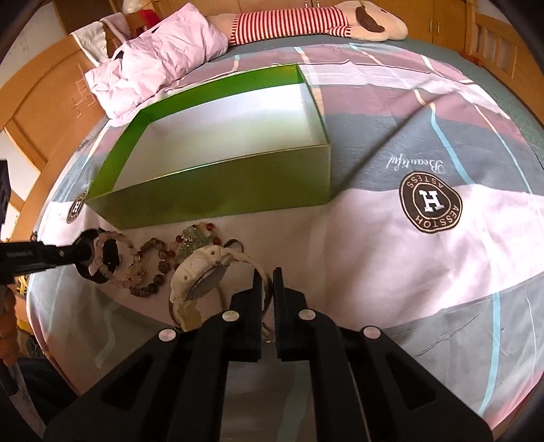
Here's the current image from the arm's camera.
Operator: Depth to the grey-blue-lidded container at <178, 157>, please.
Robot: Not in frame.
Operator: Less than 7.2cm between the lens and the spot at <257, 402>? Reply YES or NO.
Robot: NO.
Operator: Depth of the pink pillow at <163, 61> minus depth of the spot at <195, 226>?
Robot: 26.4cm.
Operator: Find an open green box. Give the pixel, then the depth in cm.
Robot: <221, 190>, 17.7cm
